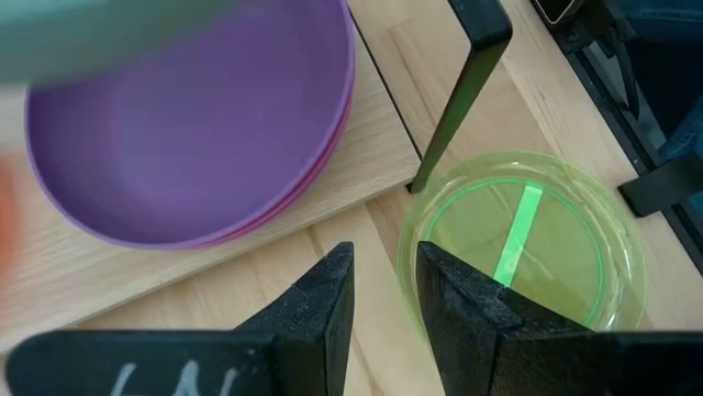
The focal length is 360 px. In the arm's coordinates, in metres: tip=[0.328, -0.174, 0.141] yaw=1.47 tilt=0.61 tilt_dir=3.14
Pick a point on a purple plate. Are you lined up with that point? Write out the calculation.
Purple plate: at (188, 131)
Spot straight below the gripper: (383, 281)
Offset right in the image ≈ -0.124 m
Offset up in the image ≈ 0.092 m
Image right, in the arm's axes = (cos(yaw), sin(yaw)) = (cos(1.47), sin(1.47)) = (0.101, 0.995)
Image up, in the arm's axes = (-sin(yaw), cos(yaw)) = (-0.995, 0.101)
Move = offset right * image right + offset up * image up = -0.124 * (0.101, 0.995) + 0.092 * (-0.995, 0.101) = (-0.104, -0.114) m
Target = tip + move = (0.328, -0.174) + (-0.104, -0.114) = (0.224, -0.288) m
Distance to move = sqrt((-0.104)^2 + (-0.114)^2) = 0.154 m
Lined up (within 0.02 m)? 0.154 >= 0.02, so no
